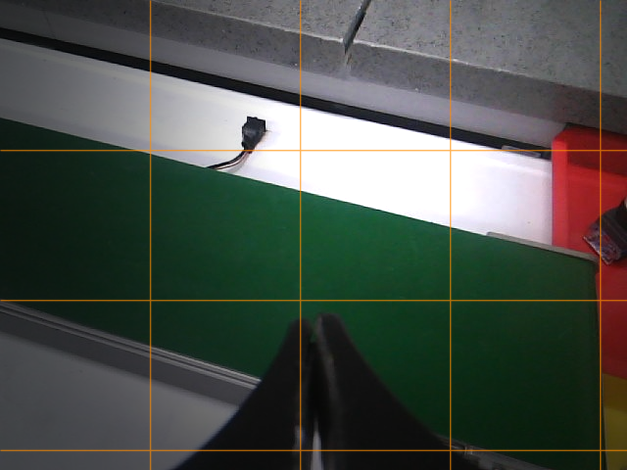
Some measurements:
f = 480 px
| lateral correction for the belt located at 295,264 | Left: 1.5 cm. |
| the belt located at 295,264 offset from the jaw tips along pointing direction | 20.6 cm. |
